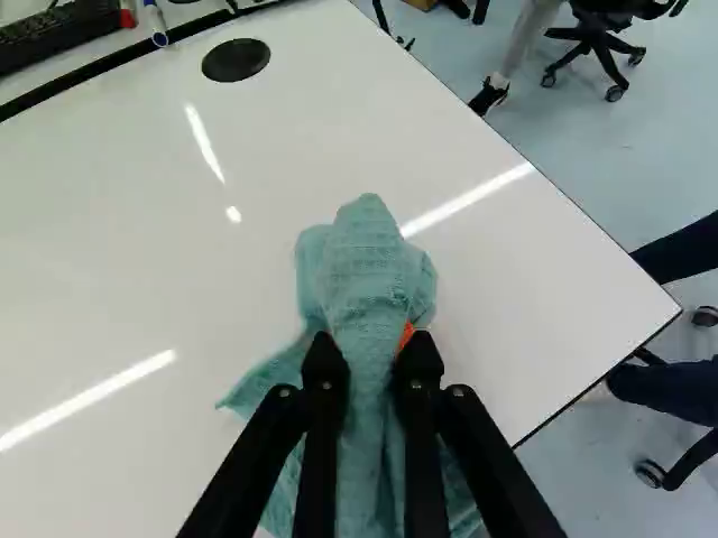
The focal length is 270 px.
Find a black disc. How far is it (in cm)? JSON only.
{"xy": [236, 61], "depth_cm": 33.9}
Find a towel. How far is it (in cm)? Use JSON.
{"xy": [365, 283], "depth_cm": 14.0}
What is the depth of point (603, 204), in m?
1.191
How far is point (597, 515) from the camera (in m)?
0.761
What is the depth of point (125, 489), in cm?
17.4
